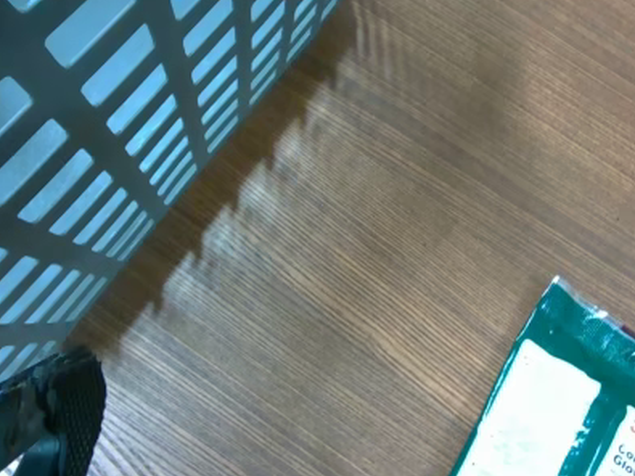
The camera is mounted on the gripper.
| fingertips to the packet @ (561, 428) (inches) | 10 |
